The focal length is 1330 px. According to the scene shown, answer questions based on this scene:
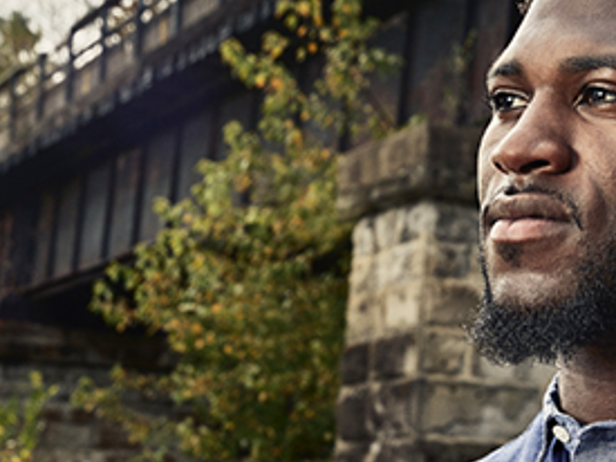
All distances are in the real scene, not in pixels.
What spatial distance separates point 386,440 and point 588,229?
15.1 feet

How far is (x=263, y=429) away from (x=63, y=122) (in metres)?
8.91

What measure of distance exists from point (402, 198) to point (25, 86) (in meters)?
17.0

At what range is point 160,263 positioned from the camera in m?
10.2

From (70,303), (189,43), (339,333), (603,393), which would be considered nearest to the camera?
(603,393)

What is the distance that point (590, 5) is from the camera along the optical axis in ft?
5.05

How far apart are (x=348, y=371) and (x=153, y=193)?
7.26 metres

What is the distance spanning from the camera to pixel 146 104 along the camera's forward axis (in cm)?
1334

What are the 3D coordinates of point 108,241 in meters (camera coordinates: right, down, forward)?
(-2.07, 0.12, 14.47)

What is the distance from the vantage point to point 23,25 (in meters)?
24.8

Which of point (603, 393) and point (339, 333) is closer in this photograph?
point (603, 393)

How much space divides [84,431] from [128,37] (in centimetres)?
521

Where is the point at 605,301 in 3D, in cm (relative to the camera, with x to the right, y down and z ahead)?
(33, 8, 146)

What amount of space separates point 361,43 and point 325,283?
6.12ft

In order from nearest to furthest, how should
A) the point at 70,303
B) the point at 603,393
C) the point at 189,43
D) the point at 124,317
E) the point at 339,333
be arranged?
the point at 603,393
the point at 339,333
the point at 124,317
the point at 189,43
the point at 70,303

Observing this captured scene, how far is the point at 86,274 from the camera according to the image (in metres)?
14.7

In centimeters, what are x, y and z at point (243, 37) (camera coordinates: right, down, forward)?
(-53, -162, 1150)

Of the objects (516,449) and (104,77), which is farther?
(104,77)

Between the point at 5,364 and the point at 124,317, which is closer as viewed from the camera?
the point at 124,317

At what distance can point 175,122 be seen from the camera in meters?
13.4

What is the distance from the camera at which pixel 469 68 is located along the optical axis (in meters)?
8.62

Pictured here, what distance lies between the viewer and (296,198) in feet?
27.6

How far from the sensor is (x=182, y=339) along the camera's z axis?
883 centimetres
